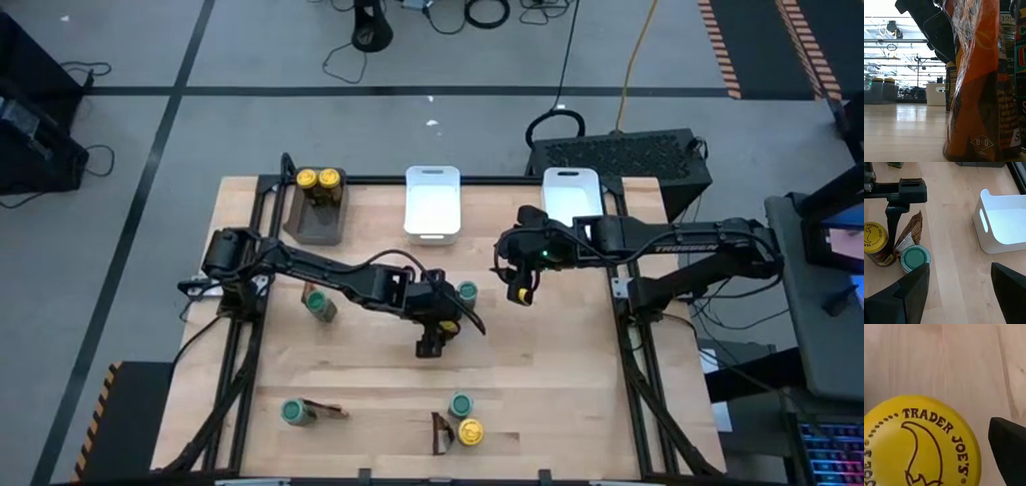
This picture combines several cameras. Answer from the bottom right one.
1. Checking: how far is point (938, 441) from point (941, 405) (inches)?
0.5in
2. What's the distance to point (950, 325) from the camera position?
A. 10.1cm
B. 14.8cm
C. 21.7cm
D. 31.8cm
C. 21.7cm
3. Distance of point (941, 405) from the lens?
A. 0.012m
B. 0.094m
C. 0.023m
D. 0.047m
B. 0.094m
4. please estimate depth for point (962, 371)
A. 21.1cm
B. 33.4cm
A. 21.1cm
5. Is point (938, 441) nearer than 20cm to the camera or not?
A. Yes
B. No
A. Yes
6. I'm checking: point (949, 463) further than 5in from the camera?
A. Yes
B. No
B. No
